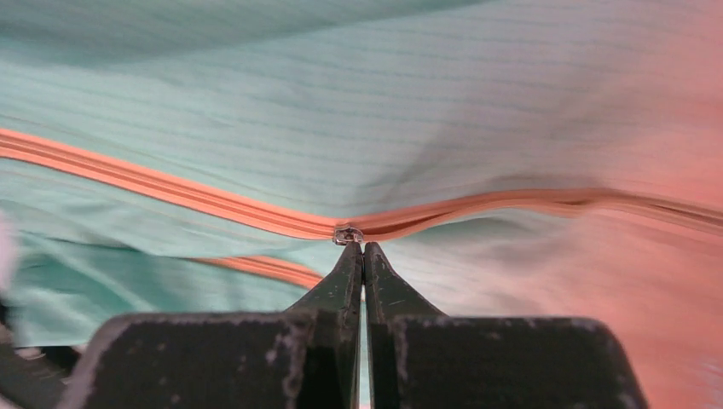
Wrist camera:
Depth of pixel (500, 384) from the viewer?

approx. 3.1 centimetres

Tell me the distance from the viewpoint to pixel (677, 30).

approx. 17.2 centimetres

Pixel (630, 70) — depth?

approx. 17.9 centimetres

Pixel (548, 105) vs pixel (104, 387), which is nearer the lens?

pixel (104, 387)

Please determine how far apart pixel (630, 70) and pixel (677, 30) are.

approx. 2.5 centimetres

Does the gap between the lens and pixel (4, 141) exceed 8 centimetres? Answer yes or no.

yes

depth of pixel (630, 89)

approx. 18.2 centimetres

